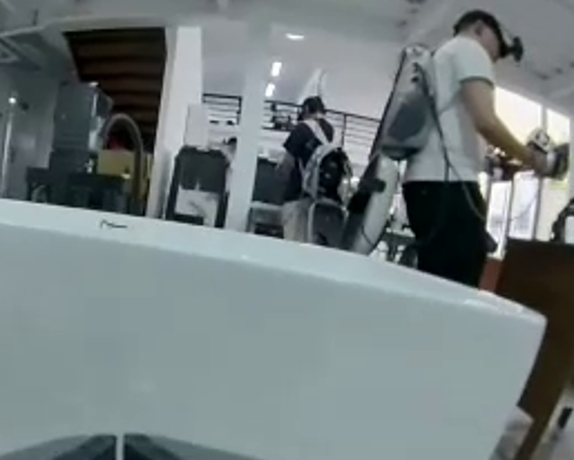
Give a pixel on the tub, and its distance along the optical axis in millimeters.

(x=164, y=336), 284 millimetres

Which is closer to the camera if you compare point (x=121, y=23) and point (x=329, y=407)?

That would be point (x=329, y=407).

